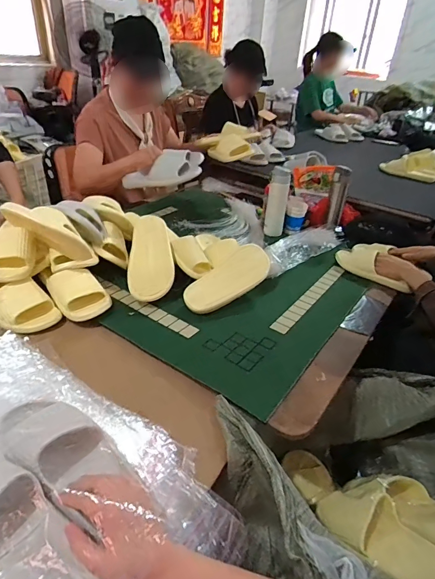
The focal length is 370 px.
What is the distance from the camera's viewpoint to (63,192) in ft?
5.612

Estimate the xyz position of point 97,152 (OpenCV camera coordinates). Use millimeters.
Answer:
(-423, -485, 1321)

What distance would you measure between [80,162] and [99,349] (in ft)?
2.769

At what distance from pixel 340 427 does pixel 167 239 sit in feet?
2.016

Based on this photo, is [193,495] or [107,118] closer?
[193,495]

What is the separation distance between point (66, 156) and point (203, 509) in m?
1.602

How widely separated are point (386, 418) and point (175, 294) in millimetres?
534

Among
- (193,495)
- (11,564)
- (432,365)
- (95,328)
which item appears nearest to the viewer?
(11,564)

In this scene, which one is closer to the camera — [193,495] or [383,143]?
[193,495]

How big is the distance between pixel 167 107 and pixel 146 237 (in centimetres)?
150.1

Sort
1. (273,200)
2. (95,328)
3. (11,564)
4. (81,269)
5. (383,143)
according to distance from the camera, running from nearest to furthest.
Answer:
(11,564)
(95,328)
(81,269)
(273,200)
(383,143)

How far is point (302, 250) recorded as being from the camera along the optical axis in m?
1.179

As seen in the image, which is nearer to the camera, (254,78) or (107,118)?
(107,118)

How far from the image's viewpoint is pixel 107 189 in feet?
4.381

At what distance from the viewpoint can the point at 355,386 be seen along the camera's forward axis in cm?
81.1

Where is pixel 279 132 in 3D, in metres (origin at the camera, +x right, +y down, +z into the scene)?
(0.331, -0.835, 1.951)

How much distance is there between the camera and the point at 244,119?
2091 mm

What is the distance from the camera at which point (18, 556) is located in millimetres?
424

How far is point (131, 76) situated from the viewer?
4.341 feet

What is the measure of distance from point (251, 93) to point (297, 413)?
1787 millimetres

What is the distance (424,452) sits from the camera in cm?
75.9

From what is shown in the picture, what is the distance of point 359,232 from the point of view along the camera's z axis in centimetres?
127.6

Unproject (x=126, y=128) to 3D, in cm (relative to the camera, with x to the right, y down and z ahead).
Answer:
(-34.2, -60.8, 140.5)
